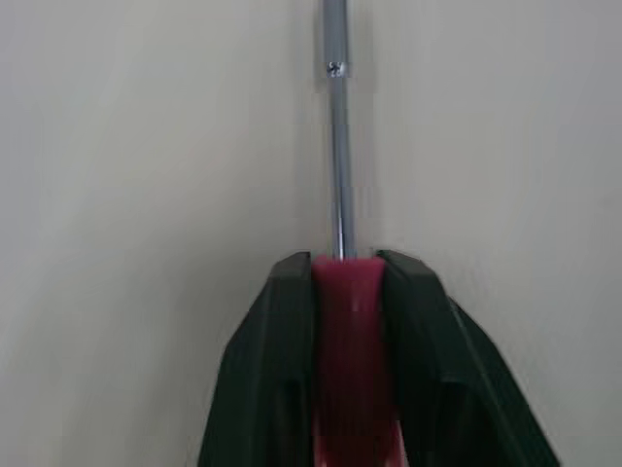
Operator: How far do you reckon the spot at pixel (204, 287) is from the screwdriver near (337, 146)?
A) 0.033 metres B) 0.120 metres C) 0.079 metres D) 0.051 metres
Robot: D)
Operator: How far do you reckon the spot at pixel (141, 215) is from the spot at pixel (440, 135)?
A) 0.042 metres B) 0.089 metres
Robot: B)
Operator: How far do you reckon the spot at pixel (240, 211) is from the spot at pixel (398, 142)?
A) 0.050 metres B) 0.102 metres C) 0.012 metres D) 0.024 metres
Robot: A)
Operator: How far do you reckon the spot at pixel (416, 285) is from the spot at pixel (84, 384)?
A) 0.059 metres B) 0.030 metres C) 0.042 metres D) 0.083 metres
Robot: D)
